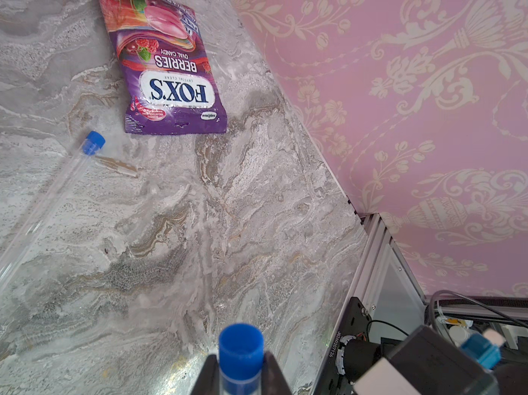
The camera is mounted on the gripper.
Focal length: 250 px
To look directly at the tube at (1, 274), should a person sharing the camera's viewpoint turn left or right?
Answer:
Left
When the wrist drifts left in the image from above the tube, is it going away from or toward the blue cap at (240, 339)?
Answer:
Away from
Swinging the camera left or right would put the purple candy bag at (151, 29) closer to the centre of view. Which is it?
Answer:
Left
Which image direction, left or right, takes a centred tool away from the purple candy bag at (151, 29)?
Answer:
Right
